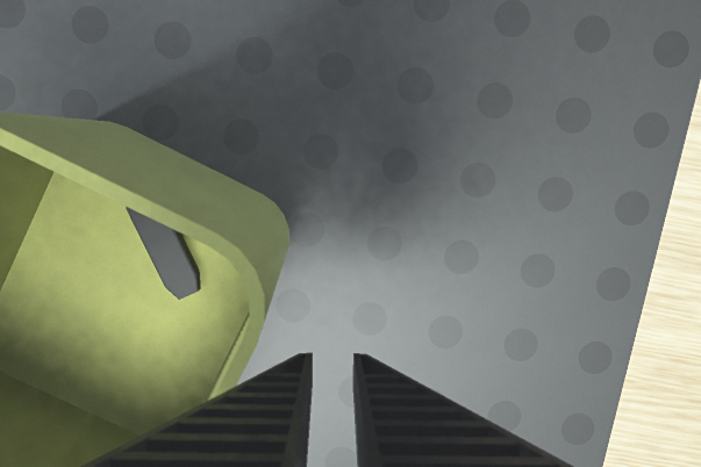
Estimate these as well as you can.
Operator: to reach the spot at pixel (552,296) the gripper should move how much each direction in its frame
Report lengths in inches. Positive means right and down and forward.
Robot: 3.1, 0.0, 2.2
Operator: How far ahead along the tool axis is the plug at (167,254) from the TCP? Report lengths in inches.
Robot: 1.7
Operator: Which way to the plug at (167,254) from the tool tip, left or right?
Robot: left
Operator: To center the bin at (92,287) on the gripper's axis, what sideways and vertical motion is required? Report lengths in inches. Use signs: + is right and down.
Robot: -3.3, -0.2
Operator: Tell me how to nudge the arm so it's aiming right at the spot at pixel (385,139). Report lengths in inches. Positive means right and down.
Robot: 0.7, -2.3
